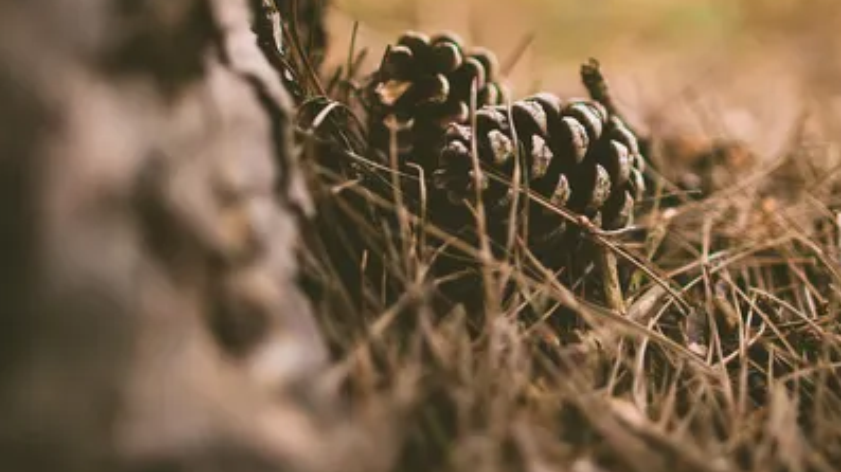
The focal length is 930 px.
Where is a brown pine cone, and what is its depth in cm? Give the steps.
Location: (545, 166)
Endpoints: (439, 155), (642, 172)
Size in the image = sqrt((642 - 439)^2 + (172 - 155)^2) = 204 px
Physical size ≈ 6.0 cm
Distance from the camera = focal length * physical size / size in the image = 930 * 6.0 / 204 = 27.4 cm
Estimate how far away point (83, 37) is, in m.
0.174
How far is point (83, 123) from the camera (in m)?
0.171
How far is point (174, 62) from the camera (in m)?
0.191
